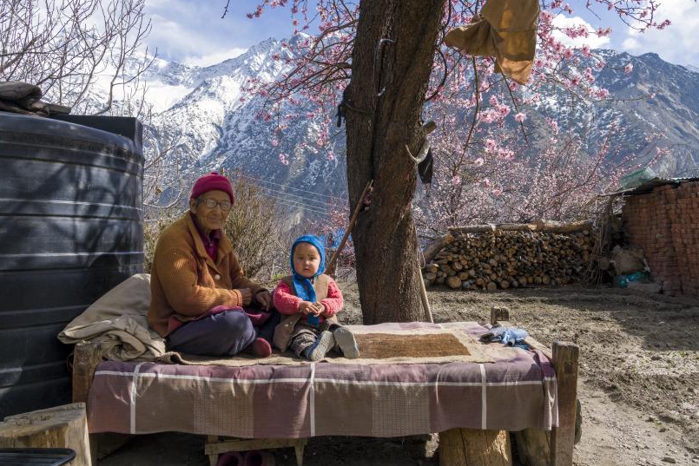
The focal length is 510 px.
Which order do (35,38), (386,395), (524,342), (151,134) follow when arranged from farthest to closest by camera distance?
1. (151,134)
2. (35,38)
3. (524,342)
4. (386,395)

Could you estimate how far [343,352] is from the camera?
282cm

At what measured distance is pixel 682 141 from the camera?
6713 cm

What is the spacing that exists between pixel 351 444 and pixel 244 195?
6.89 m

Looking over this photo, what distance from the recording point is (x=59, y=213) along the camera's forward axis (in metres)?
2.69

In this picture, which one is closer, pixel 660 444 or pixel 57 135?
pixel 57 135

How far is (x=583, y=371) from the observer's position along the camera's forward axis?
458 cm

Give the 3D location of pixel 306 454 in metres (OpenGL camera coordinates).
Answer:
(-0.25, -1.29, -3.00)

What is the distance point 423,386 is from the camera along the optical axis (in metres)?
2.61

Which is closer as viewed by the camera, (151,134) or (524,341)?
(524,341)

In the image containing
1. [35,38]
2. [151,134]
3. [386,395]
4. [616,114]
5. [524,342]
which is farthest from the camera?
[616,114]

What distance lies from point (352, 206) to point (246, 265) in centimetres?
558

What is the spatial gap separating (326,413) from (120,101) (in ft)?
20.8

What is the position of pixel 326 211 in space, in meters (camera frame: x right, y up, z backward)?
(-0.78, 0.73, -16.93)

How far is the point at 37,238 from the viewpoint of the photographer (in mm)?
2610

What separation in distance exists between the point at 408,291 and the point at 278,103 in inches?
159

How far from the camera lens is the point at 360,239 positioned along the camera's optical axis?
4.20 m

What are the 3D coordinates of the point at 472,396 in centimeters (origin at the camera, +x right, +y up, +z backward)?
(63, -83, -262)

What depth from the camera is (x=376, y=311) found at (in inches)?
164

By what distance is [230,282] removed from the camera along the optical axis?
3.24 metres

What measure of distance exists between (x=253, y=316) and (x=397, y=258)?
4.70 ft

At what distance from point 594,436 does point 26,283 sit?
11.3 feet

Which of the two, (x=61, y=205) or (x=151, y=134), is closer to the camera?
(x=61, y=205)
